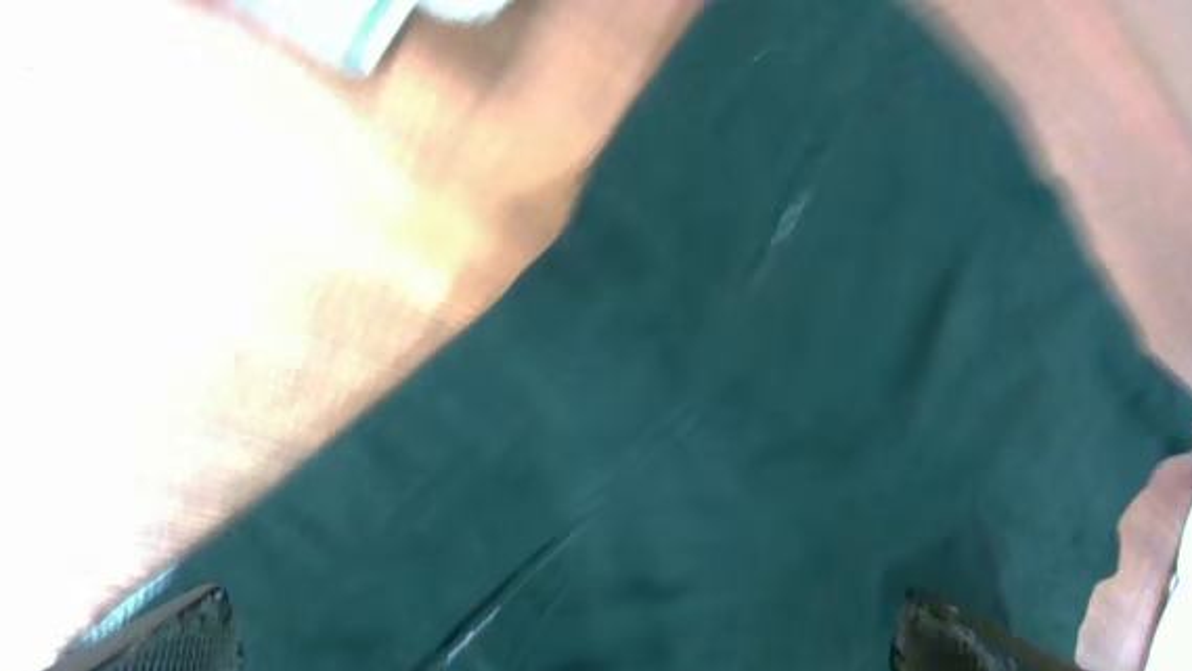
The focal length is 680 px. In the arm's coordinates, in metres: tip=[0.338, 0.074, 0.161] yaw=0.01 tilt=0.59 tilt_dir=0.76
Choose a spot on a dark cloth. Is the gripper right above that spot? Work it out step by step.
Dark cloth: pixel (740, 420)
Spot straight below the gripper: (358, 439)
Offset right in the picture ≈ 0.183 m
Offset up in the picture ≈ -0.002 m
Picture right, in the arm's axes = (cos(yaw), sin(yaw)) = (cos(0.01), sin(0.01)) = (1.000, 0.010)
Picture up, in the arm's axes = (-sin(yaw), cos(yaw)) = (-0.010, 1.000)
Move = offset right × picture right + offset up × picture up = 0.183 × (1.000, 0.010) + (-0.002) × (-0.010, 1.000) = (0.183, 0.000) m
New position = tip + move = (0.338, 0.074) + (0.183, 0.000) = (0.521, 0.074) m
Distance to move = √(0.183² + 0.000²) = 0.183 m
Lined up (within 0.02 m)? 0.183 ≥ 0.02, so no
